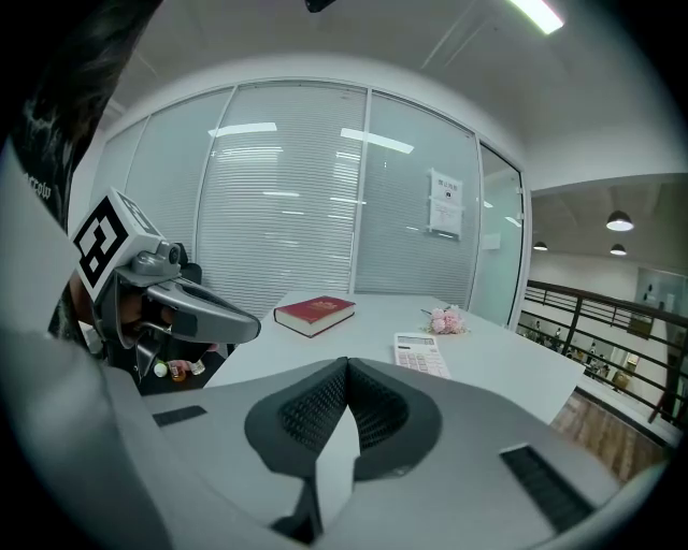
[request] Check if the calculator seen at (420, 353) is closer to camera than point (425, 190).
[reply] Yep
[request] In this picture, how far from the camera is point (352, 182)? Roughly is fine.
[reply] Point (352, 182) sits about 40 inches away.
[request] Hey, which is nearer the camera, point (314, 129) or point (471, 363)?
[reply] It looks like point (471, 363) is nearer.
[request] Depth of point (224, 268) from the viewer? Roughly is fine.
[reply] 38 inches or so.
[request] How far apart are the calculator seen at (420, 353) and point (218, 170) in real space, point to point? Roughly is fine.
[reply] 60 inches or so.
